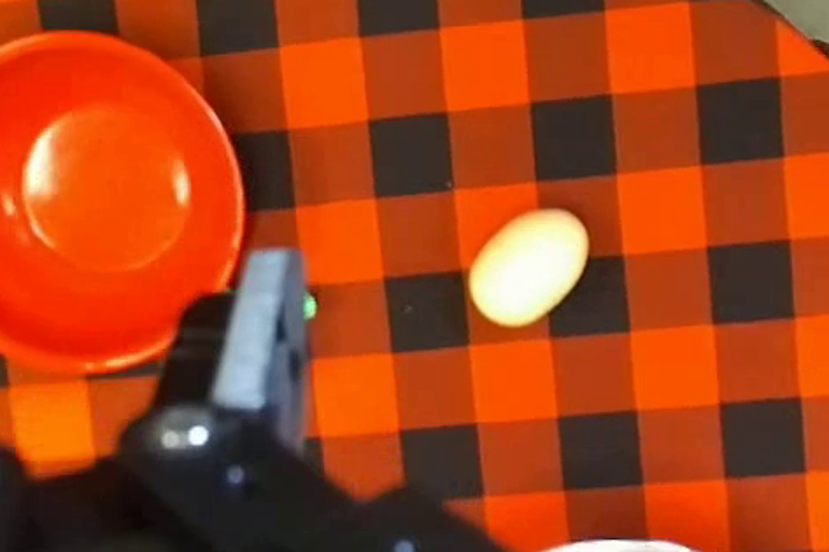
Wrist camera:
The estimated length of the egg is 66 mm.
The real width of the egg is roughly 45 mm.
